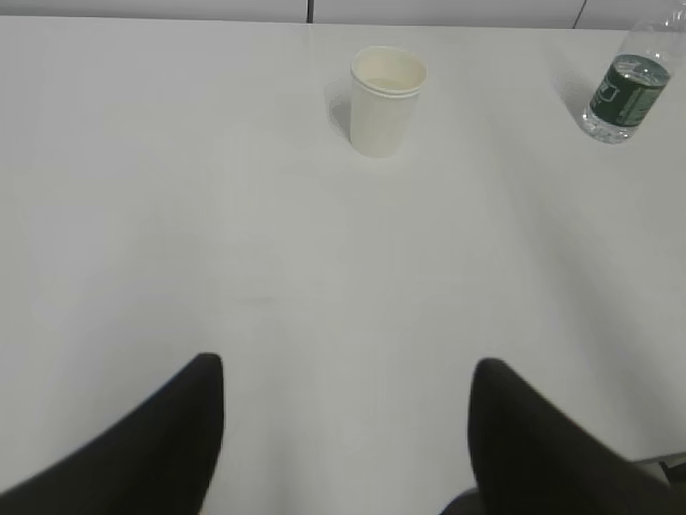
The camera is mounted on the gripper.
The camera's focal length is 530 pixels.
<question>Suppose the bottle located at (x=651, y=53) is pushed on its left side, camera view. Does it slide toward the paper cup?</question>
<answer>no</answer>
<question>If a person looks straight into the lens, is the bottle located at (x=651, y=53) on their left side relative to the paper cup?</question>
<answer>yes</answer>
